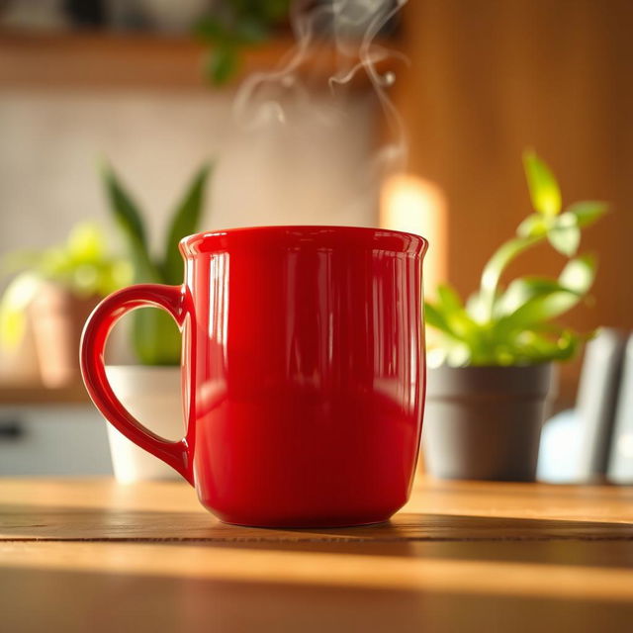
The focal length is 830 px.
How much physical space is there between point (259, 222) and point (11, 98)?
76 centimetres

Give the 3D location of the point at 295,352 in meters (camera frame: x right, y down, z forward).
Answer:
(-0.01, 0.02, 0.38)

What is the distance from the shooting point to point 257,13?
6.42 feet

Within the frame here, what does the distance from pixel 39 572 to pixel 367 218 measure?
6.90 feet

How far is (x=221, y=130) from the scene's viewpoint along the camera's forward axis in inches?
91.9

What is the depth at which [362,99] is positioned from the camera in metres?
2.34

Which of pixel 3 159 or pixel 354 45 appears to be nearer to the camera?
pixel 354 45

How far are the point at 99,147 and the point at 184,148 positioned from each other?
238 millimetres

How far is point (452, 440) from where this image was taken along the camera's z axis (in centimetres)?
67

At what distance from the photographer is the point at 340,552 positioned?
1.09 ft

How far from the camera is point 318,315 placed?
383 mm

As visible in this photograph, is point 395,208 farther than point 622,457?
Yes

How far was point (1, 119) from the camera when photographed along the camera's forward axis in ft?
7.49

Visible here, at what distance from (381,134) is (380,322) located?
6.32 ft

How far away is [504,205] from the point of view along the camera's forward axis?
72.8 inches

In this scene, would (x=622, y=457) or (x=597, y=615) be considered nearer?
(x=597, y=615)

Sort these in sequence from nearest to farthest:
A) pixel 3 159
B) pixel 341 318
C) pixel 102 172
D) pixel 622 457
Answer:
pixel 341 318 < pixel 102 172 < pixel 622 457 < pixel 3 159

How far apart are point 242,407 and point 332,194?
6.57 ft

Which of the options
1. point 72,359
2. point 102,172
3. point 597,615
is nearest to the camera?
point 597,615

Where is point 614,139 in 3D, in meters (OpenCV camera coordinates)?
(0.67, -0.40, 1.86)

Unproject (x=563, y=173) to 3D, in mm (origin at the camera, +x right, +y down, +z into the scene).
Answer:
(556, -322, 1862)

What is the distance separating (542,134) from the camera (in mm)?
1862

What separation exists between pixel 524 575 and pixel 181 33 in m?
1.89
